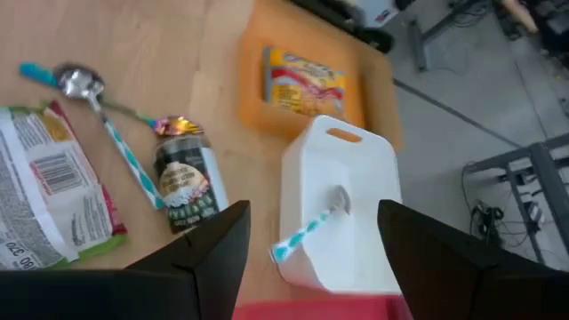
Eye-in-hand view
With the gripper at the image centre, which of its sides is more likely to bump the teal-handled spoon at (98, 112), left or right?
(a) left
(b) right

a

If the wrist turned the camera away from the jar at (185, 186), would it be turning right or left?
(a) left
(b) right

b

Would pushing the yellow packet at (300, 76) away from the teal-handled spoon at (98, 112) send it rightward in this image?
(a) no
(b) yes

b

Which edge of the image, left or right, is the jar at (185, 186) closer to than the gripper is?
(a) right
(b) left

b

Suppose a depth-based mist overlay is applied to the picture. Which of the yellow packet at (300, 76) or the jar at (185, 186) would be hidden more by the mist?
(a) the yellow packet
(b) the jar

a

